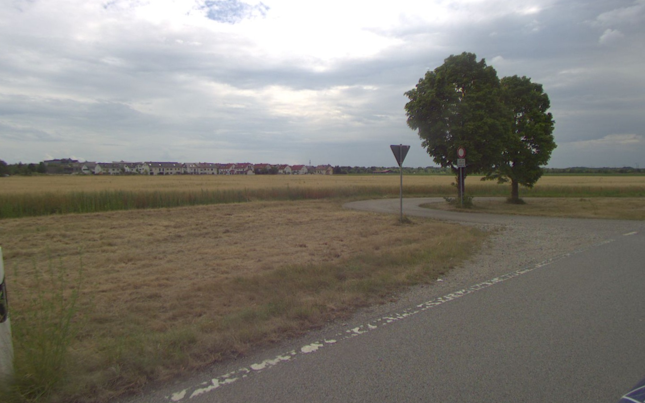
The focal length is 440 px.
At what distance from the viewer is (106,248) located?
31.3ft

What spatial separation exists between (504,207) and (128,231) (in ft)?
66.8

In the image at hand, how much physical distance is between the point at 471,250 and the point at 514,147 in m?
20.9

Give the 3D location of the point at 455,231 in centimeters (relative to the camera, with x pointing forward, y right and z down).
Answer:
(1331, 380, 82)

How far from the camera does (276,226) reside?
13.9 m

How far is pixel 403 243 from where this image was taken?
10.6 m

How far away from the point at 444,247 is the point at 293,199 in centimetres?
1779

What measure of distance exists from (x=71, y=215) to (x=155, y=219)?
3.75 metres

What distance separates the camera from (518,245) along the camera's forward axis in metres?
10.8

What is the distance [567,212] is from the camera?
68.3 feet

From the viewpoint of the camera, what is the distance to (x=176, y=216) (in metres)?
16.6

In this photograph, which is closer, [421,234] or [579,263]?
[579,263]

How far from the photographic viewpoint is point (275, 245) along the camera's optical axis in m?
10.3

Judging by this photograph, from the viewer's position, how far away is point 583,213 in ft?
67.7

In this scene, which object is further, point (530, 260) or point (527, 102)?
point (527, 102)

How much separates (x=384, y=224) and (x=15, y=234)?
35.7 feet

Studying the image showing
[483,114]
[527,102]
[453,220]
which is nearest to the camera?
[453,220]

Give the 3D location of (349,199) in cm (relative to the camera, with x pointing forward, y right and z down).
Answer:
(3097, 177, -19)

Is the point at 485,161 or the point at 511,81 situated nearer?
the point at 485,161

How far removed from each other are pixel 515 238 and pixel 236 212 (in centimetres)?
1001

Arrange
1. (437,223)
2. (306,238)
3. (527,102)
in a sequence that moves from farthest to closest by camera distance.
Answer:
(527,102) > (437,223) > (306,238)

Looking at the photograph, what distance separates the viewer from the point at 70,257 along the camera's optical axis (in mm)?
8679

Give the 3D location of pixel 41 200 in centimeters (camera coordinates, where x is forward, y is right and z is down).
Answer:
(1741, -1166, -2)
